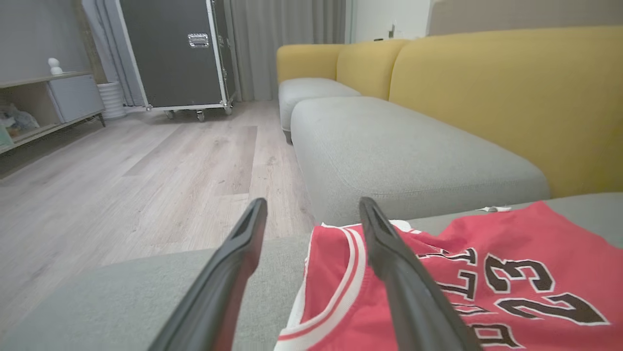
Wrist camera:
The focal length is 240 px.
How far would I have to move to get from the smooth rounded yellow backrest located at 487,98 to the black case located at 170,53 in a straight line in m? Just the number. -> 2.272
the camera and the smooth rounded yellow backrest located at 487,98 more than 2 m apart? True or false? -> false
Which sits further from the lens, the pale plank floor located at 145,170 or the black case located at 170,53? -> black case
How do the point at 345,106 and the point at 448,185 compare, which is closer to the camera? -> point at 448,185
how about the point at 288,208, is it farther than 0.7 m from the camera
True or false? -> true
